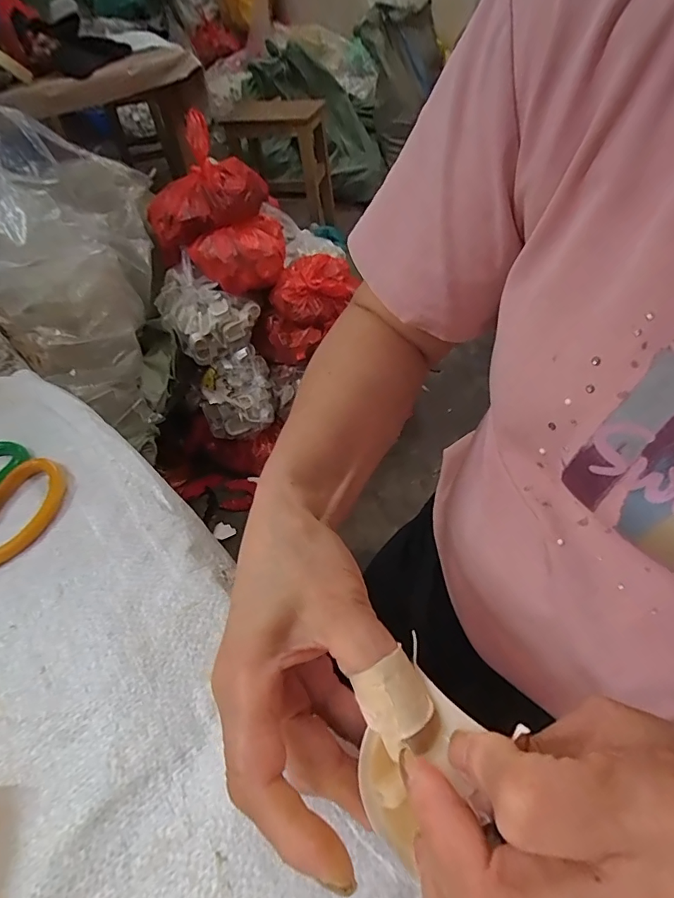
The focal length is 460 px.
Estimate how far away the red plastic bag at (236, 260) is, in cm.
105.0
